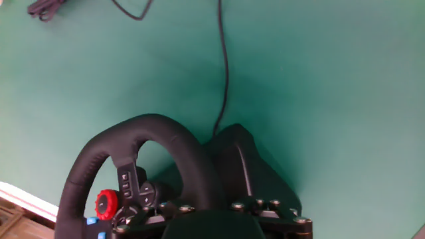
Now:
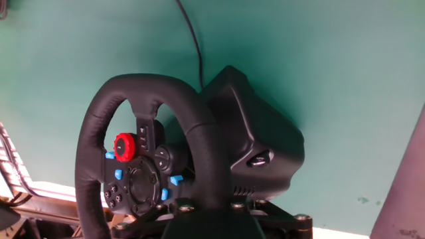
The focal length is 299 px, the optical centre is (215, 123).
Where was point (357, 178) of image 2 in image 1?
out of view
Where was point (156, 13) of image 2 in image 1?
[206, 63]
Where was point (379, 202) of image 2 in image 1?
out of view
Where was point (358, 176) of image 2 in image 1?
out of view
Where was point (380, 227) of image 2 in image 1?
out of view
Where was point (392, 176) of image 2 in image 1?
out of view
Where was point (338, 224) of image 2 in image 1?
out of view
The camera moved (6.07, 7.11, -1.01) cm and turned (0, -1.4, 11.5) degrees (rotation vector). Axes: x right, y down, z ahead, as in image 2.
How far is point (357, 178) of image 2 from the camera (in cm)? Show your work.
Same point in image 1: out of view, so can't triangulate
Depth by eye ≈ 49.8 cm
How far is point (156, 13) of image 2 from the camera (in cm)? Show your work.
Same point in image 1: (206, 63)
Lens distortion: small
Corrected for the turn = (206, 63) rotated by (0, 1.4, -11.5) degrees = (201, 65)
Shift in y = 65 - 13 = 52 px
Pixels from centre = 65 - 123 = -58 px
Depth = (focal length * move down - pixels from centre * move ahead) / shift = (299 * 7.11 - (-58) * (-1.01)) / 52 = (2125.89 - 58.58) / 52 = 2067.31 / 52 = 39.8 cm
